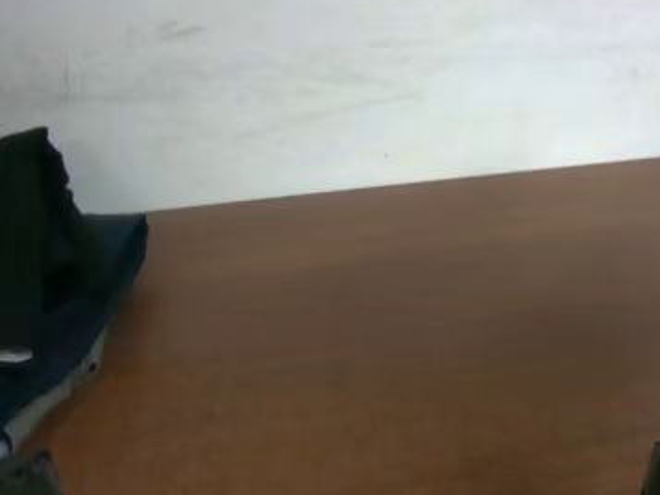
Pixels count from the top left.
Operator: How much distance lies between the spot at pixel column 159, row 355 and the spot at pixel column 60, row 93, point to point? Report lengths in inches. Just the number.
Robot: 11.4
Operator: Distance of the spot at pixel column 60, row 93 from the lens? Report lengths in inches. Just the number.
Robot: 21.9
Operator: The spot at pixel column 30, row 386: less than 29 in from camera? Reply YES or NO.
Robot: YES
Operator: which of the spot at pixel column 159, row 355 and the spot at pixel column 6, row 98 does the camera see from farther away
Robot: spot at pixel column 6, row 98
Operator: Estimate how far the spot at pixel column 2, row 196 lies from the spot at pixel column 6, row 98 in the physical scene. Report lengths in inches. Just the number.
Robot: 7.0
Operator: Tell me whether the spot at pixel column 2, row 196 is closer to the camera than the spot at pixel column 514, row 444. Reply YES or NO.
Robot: NO
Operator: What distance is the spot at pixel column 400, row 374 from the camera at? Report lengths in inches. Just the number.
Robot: 14.6
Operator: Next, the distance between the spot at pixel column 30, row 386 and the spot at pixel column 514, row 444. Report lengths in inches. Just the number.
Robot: 10.6
